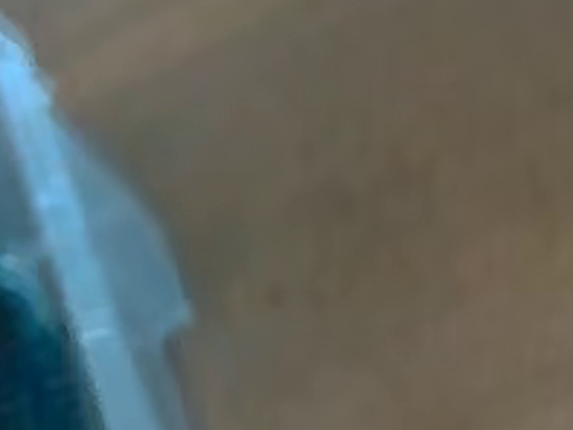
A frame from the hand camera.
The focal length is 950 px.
Depth reading at the spot at pixel (280, 36)? Use centimeters. Answer in a sentence.
Answer: The camera is 48.6 cm from the spot at pixel (280, 36).
Depth reading at the spot at pixel (414, 216)? Use centimeters. Answer in a sentence.
Answer: The camera is 42.3 cm from the spot at pixel (414, 216).
Depth reading at the spot at pixel (493, 376)? Use centimeters. Answer in a sentence.
Answer: The camera is 38.5 cm from the spot at pixel (493, 376).
Depth reading at the spot at pixel (365, 193)? Use centimeters. Answer in a sentence.
Answer: The camera is 43.7 cm from the spot at pixel (365, 193).
Depth reading at the spot at pixel (47, 138)? Use centimeters. Answer in a sentence.
Answer: The camera is 34.1 cm from the spot at pixel (47, 138).
Depth reading at the spot at pixel (318, 289)? Use centimeters. Answer in a sentence.
Answer: The camera is 42.8 cm from the spot at pixel (318, 289).
What distance separates the spot at pixel (440, 405) from the camera? Use centimeters. Tell me briefly.
Answer: 38.9 cm from the camera.
